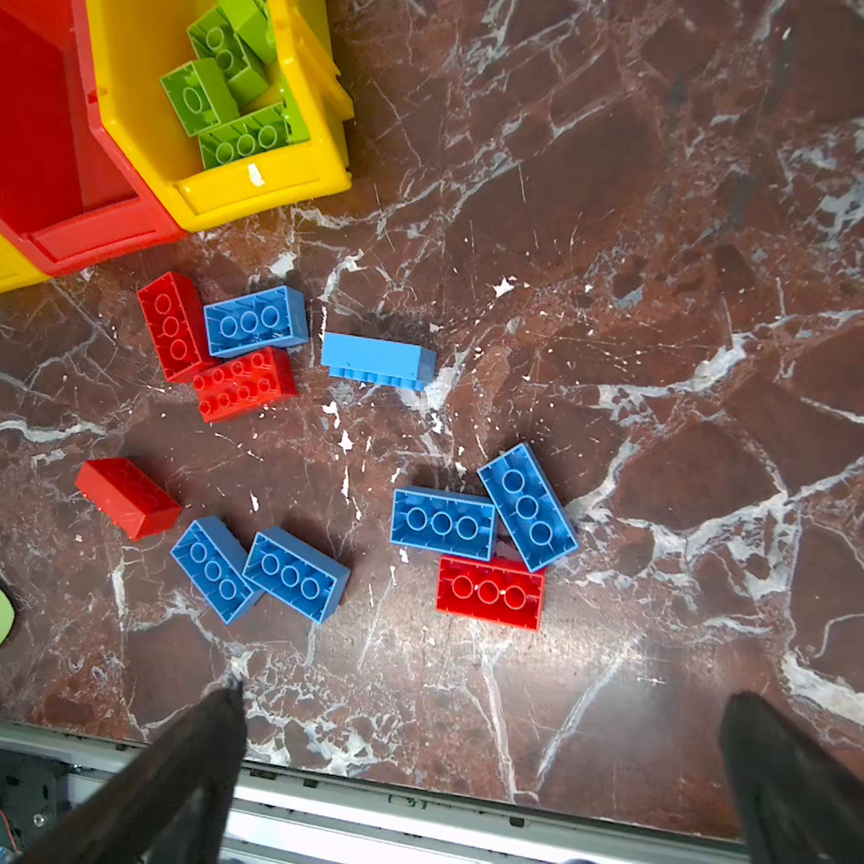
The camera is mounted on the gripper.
1. From the blue lego @ (x=438, y=520) to the blue brick @ (x=515, y=481): what is the 3D move in camera-relative left/right, up/down and forward/back?
A) 0.046 meters left, then 0.023 meters up, then 0.009 meters back
B) 0.046 meters left, then 0.023 meters down, then 0.009 meters back
C) 0.046 meters right, then 0.023 meters up, then 0.009 meters back
D) 0.046 meters right, then 0.023 meters down, then 0.009 meters back
C
2. Which way — left or right — should the gripper slide to avoid the red lego @ (x=491, y=592)?
A) left
B) right
A
